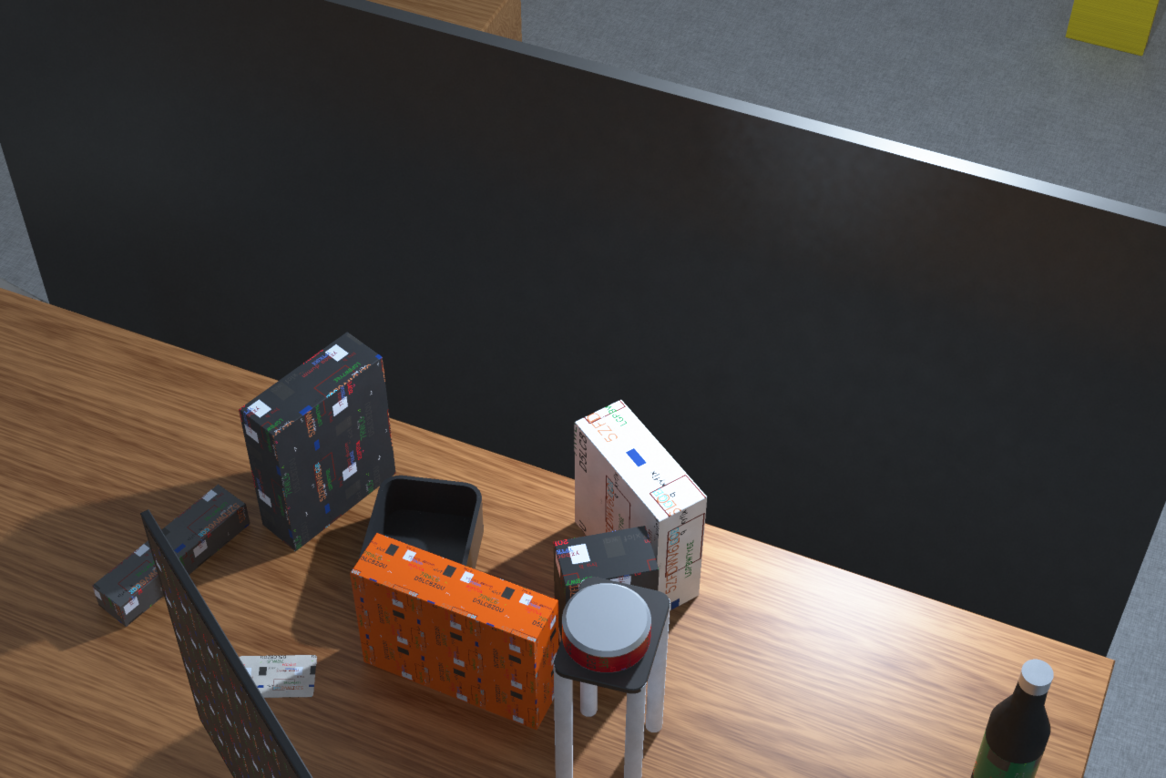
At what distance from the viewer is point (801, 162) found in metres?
2.075

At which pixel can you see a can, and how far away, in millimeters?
[606,628], 1712 millimeters

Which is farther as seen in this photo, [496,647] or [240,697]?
[496,647]

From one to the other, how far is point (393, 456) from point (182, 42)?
2.103ft

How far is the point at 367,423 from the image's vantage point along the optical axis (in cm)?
207.4

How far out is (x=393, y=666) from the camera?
1.976m

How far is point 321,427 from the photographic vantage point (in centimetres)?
200.7

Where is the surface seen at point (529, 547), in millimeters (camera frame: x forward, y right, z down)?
(2104, -62, 185)

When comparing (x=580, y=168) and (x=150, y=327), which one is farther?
(x=150, y=327)

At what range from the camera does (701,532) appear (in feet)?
6.463

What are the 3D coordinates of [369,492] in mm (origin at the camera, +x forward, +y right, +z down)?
(2155, -254, 123)

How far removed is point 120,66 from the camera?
2441mm

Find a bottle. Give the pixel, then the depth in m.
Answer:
(1017, 728), 1.755 m

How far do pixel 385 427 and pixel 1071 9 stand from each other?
244.9 centimetres

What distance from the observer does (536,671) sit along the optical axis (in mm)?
1863

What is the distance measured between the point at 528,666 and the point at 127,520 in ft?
1.864

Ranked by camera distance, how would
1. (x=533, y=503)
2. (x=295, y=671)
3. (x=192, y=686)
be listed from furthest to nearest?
(x=533, y=503)
(x=295, y=671)
(x=192, y=686)

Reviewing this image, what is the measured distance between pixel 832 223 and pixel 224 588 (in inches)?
32.23

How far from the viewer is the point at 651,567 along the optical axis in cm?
188.2
